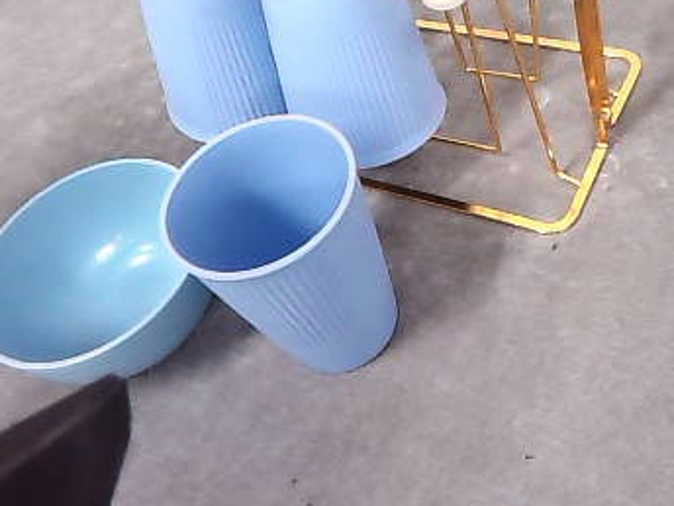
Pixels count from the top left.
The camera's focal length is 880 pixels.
Is the closest approach of the TCP's axis to the cup seen at 267,220 within 2 inches? Answer yes or no. -> no
The tall ribbed medium-blue tumbler seen at 349,53, left or right of the fingertips, and how much in inches? Use a full sentence. -> The off-center distance of the tall ribbed medium-blue tumbler seen at 349,53 from the gripper centerline is 1.9 inches to the left.
how far till the fingertips are even with the bowl seen at 79,291
Give it in inches. Use a full sentence. -> In the gripper's forward direction, the gap from the tips to the bowl seen at 79,291 measures 12.2 inches.
Q: lateral offset of the bowl seen at 79,291 from the end effector's fingertips. Give it in inches. Use a full sentence. -> The lateral offset of the bowl seen at 79,291 from the gripper fingertips is 7.7 inches to the left.
